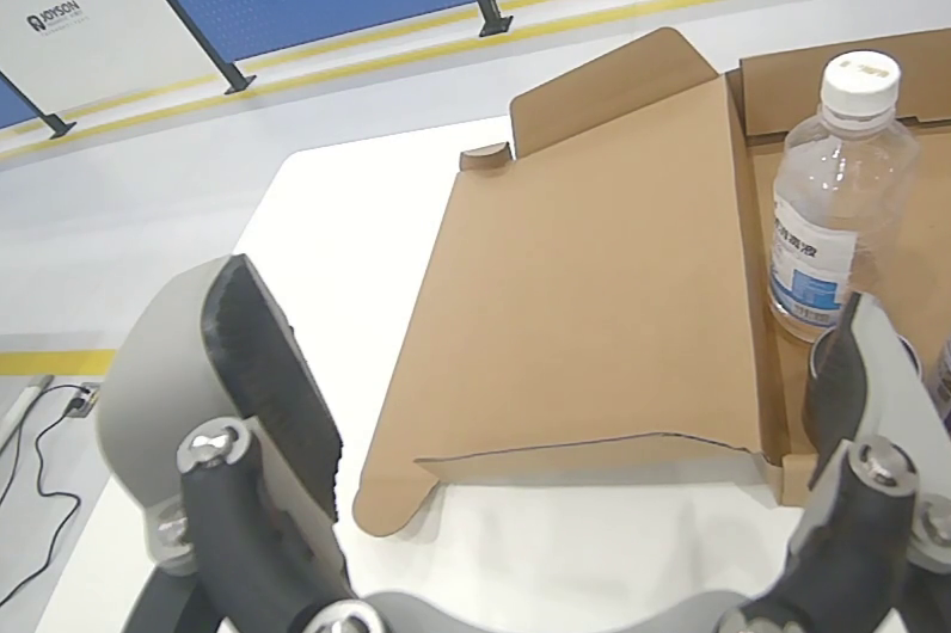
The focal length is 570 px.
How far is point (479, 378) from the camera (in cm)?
39.3
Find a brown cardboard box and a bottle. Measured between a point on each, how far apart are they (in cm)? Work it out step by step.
Brown cardboard box: at (593, 319), depth ≈ 37.2 cm
Bottle: at (847, 166), depth ≈ 25.3 cm
Gap across the image ≈ 13.2 cm
Depth gap = 37.2 − 25.3 = 11.9 cm
Total distance = √(gap across the image² + depth gap²) = √(13.2² + 11.9²) = 17.8 cm
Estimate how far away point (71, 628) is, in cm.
38.4
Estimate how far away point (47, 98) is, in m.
3.222
